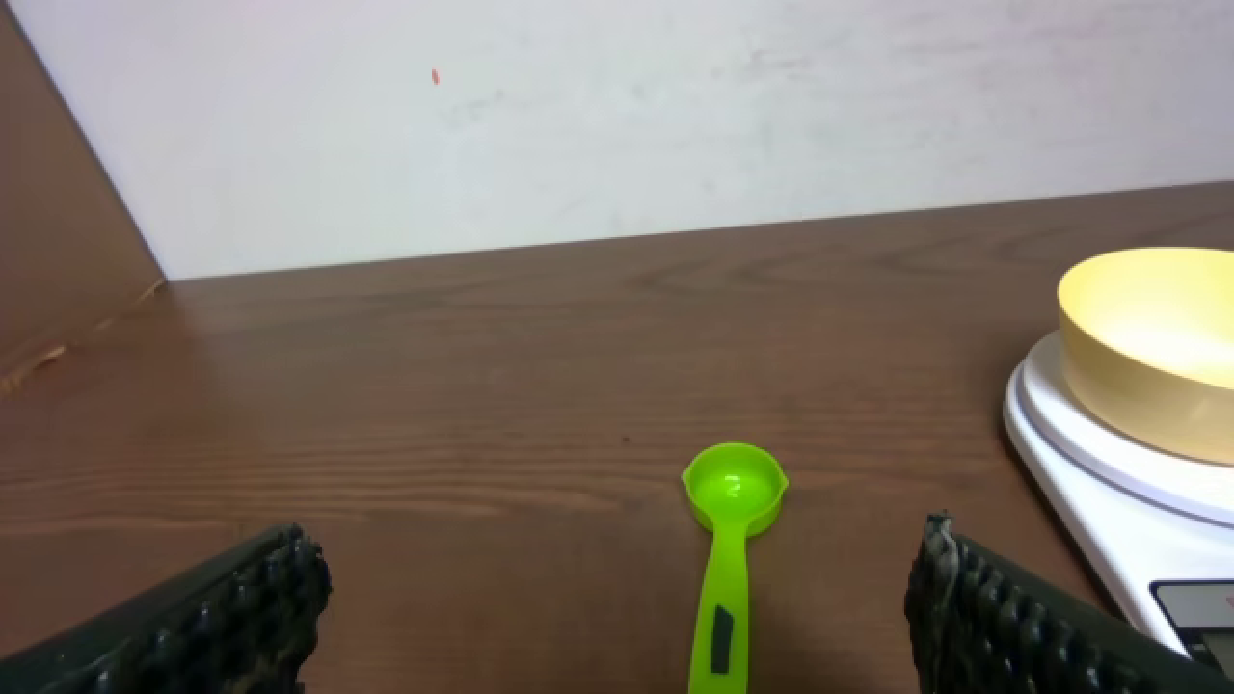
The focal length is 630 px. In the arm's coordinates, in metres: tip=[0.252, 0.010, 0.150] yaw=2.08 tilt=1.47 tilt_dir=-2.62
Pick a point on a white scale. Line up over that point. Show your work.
White scale: at (1142, 500)
Where the gripper would land: below the picture
Gap right in the picture ≈ 0.197 m
Gap up in the picture ≈ 0.118 m
Picture right, in the arm's axes = (cos(yaw), sin(yaw)) = (cos(2.08), sin(2.08)) = (-0.487, 0.873)
Picture up, in the arm's axes = (-sin(yaw), cos(yaw)) = (-0.873, -0.487)
Move = gap right * picture right + gap up * picture up = 0.197 * (-0.487, 0.873) + 0.118 * (-0.873, -0.487) = (-0.199, 0.115) m
Goal = tip + move = (0.252, 0.010) + (-0.199, 0.115) = (0.053, 0.125) m
Distance to move = sqrt((-0.199)^2 + 0.115^2) = 0.230 m
Lined up before the move (within 0.02 m)? 0.230 >= 0.02, so no
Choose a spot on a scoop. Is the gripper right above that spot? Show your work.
Scoop: at (735, 479)
Where the gripper would land: below the picture
Gap right in the picture ≈ 0.039 m
Gap up in the picture ≈ 0.162 m
Picture right, in the arm's axes = (cos(yaw), sin(yaw)) = (cos(2.08), sin(2.08)) = (-0.487, 0.873)
Picture up, in the arm's axes = (-sin(yaw), cos(yaw)) = (-0.873, -0.487)
Move = gap right * picture right + gap up * picture up = 0.039 * (-0.487, 0.873) + 0.162 * (-0.873, -0.487) = (-0.160, -0.045) m
Goal = tip + move = (0.252, 0.010) + (-0.160, -0.045) = (0.092, -0.035) m
Distance to move = sqrt((-0.160)^2 + (-0.045)^2) = 0.166 m
Lined up (within 0.02 m)? 0.166 >= 0.02, so no
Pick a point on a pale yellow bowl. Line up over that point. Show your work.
Pale yellow bowl: at (1146, 297)
Where the gripper would land: below the picture
Gap right in the picture ≈ 0.248 m
Gap up in the picture ≈ 0.208 m
Picture right, in the arm's axes = (cos(yaw), sin(yaw)) = (cos(2.08), sin(2.08)) = (-0.487, 0.873)
Picture up, in the arm's axes = (-sin(yaw), cos(yaw)) = (-0.873, -0.487)
Move = gap right * picture right + gap up * picture up = 0.248 * (-0.487, 0.873) + 0.208 * (-0.873, -0.487) = (-0.302, 0.115) m
Goal = tip + move = (0.252, 0.010) + (-0.302, 0.115) = (-0.050, 0.125) m
Distance to move = sqrt((-0.302)^2 + 0.115^2) = 0.323 m
Lined up before the move (within 0.02 m)? 0.323 >= 0.02, so no
